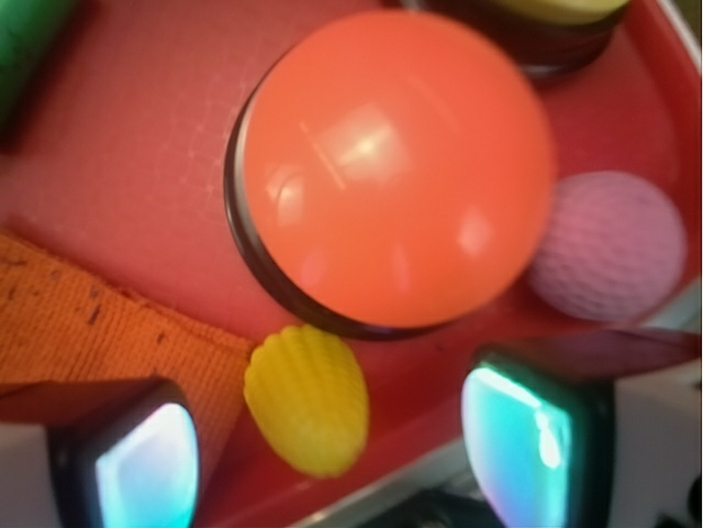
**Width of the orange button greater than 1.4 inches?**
Yes.

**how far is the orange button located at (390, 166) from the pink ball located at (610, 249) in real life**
2.1 inches.

